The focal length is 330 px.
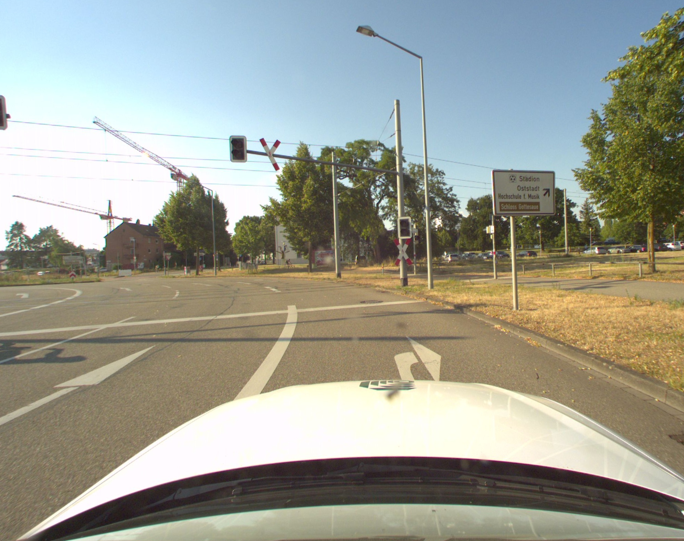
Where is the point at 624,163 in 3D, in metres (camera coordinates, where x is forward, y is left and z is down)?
(13.17, -12.54, -4.66)

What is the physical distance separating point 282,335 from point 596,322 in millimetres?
6194

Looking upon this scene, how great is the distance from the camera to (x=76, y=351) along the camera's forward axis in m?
6.67

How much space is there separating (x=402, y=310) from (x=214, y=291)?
12.7 m

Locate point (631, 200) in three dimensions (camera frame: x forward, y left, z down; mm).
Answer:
(13521, -13143, -3115)

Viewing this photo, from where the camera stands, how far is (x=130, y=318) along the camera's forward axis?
1017 centimetres

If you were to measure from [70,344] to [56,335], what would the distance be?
4.52 ft

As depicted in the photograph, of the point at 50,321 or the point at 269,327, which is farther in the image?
the point at 50,321

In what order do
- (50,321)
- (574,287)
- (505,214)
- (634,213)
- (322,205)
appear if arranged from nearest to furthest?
(505,214), (50,321), (574,287), (634,213), (322,205)

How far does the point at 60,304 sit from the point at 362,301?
12.4 meters

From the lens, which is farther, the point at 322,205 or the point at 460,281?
the point at 322,205

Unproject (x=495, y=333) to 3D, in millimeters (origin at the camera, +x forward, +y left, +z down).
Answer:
(6061, -2924, 1166)

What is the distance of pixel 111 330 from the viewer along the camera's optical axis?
8.57 metres

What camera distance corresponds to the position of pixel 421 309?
9.16 m

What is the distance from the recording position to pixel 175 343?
23.0 feet

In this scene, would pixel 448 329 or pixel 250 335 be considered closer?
pixel 448 329

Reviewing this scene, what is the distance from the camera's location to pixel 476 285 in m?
14.1

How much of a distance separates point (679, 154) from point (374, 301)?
14.7 metres

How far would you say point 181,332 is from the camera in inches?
311

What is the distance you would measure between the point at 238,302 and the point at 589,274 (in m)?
15.9

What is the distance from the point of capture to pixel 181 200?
40.8m

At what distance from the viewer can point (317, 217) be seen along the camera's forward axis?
2702 cm

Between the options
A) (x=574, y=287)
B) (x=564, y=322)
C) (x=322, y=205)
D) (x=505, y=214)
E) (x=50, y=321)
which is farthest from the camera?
(x=322, y=205)
